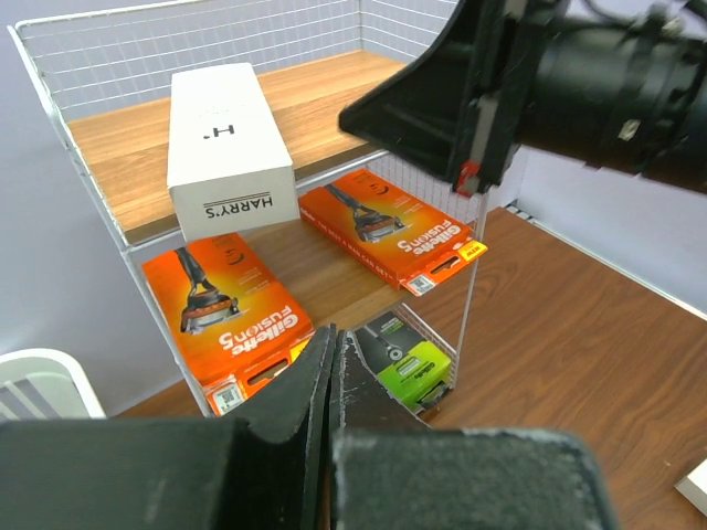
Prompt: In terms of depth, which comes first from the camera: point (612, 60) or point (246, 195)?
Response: Point (612, 60).

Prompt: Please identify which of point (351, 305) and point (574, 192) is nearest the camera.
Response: Point (351, 305).

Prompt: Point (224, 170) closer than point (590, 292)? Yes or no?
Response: Yes.

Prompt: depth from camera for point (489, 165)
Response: 19.4 cm.

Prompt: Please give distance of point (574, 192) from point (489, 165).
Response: 76.3 cm.

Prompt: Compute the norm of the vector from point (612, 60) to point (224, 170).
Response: 16.4 cm.

